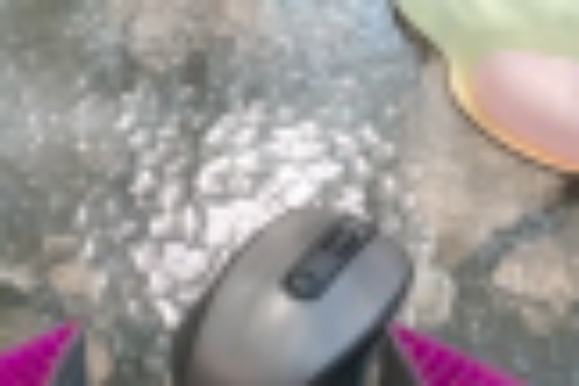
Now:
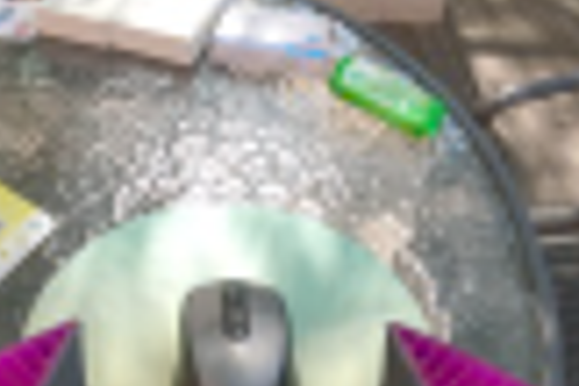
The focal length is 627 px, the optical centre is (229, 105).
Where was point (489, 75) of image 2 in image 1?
out of view
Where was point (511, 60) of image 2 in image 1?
out of view
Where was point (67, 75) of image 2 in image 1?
out of view
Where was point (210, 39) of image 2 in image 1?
out of view
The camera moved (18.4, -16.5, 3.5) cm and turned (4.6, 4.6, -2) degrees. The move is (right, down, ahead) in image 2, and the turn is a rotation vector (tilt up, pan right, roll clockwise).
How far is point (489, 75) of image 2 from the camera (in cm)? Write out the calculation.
Same point in image 1: out of view, so can't triangulate
Depth by eye ≈ 177.1 cm
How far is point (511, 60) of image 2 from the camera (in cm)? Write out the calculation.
Same point in image 1: out of view, so can't triangulate
Depth by eye ≈ 182.6 cm
